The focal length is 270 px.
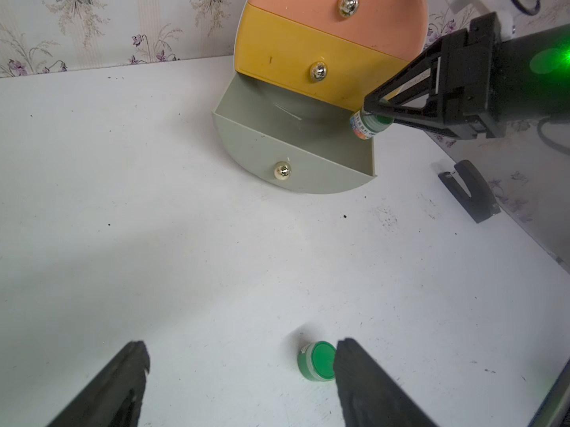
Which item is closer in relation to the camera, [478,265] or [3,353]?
[3,353]

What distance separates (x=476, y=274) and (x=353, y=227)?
204mm

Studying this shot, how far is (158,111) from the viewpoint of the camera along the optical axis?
40.7cm

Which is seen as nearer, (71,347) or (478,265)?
(71,347)

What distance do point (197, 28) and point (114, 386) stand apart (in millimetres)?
595

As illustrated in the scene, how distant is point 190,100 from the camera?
443mm

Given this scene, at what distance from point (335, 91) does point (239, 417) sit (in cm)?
37.8

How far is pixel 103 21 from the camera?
0.377 m

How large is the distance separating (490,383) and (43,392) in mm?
491

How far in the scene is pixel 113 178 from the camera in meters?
0.325

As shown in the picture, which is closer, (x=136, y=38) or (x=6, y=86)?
(x=6, y=86)

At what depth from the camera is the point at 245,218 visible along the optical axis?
1.203 feet

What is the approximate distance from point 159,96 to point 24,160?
0.219m

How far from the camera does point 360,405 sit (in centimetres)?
8.6

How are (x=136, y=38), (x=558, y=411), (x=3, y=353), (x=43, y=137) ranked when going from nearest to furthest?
(x=3, y=353) → (x=43, y=137) → (x=558, y=411) → (x=136, y=38)

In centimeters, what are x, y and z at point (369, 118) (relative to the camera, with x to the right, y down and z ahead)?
(8.6, -9.5, 29.5)

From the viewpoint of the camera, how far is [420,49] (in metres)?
0.327

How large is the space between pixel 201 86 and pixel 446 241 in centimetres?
49.2

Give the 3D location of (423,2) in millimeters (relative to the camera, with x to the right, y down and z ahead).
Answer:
(140, -206, 292)

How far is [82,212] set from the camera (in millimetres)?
290

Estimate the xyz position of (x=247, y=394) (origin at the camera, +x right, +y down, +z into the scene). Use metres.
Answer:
(-0.040, 0.170, 0.272)

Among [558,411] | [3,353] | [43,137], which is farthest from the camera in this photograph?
[558,411]

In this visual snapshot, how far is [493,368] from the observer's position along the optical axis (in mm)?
393
